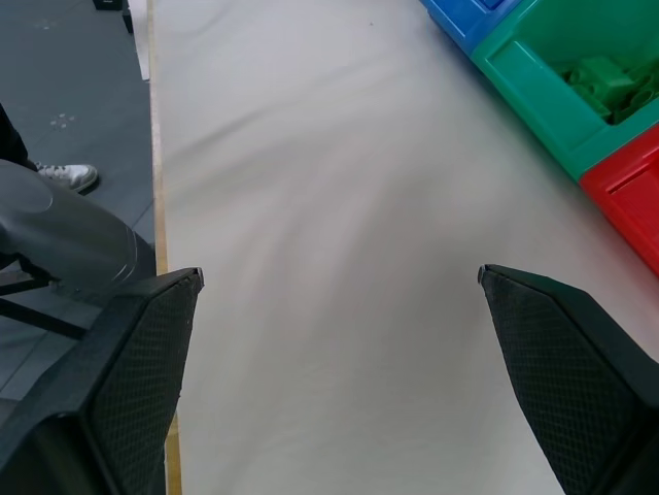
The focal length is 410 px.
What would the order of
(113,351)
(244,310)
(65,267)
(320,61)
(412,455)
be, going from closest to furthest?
(113,351) → (412,455) → (244,310) → (320,61) → (65,267)

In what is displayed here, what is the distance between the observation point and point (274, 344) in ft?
0.61

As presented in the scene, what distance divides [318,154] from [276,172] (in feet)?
0.10

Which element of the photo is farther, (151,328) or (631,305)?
(631,305)

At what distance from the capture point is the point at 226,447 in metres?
0.16

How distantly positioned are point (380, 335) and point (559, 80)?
179 mm

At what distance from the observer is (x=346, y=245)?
0.22 m

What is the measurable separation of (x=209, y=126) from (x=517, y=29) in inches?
8.09

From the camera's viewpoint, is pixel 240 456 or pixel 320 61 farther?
pixel 320 61

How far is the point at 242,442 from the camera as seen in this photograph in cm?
16.2

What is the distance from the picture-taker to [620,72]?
10.13 inches

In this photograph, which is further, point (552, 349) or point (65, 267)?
point (65, 267)

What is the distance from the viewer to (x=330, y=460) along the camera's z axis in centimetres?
15.9

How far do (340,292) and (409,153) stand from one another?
0.364 feet

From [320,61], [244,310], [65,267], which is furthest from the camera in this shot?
[65,267]

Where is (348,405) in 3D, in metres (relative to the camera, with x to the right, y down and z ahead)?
(0.011, 0.066, 0.170)

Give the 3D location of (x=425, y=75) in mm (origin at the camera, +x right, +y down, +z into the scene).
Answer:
(79, -131, 312)

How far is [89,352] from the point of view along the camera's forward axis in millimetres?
62

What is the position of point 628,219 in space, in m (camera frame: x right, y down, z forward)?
(0.148, -0.013, 0.195)

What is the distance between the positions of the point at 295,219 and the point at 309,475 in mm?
127

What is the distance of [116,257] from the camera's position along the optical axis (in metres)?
0.42

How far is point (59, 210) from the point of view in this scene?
0.37 meters

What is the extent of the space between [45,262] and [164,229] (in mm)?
230
